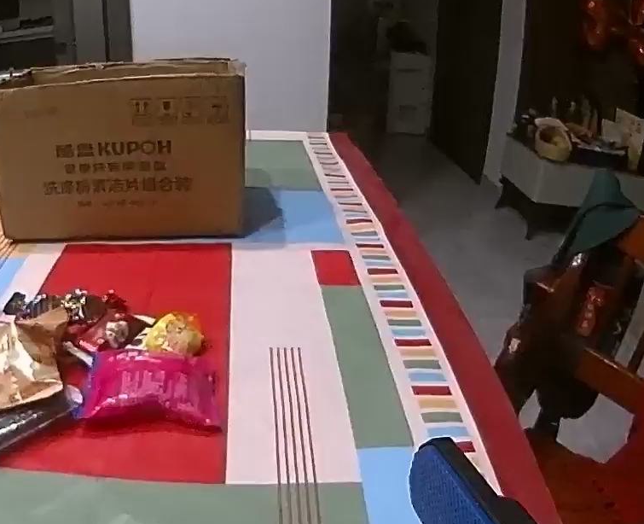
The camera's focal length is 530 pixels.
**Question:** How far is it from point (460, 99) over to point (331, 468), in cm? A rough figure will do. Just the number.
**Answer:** 321

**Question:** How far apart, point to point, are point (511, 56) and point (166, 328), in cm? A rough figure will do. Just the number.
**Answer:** 265

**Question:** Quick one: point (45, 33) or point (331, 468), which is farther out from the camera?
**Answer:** point (45, 33)

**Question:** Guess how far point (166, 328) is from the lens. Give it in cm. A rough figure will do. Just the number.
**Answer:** 33

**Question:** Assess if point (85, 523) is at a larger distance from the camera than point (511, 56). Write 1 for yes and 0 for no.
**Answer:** 0

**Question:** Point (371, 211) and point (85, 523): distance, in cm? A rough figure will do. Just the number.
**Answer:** 44

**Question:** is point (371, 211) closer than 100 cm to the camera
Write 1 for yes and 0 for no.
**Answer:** 1

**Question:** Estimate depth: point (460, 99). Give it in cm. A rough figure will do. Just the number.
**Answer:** 314

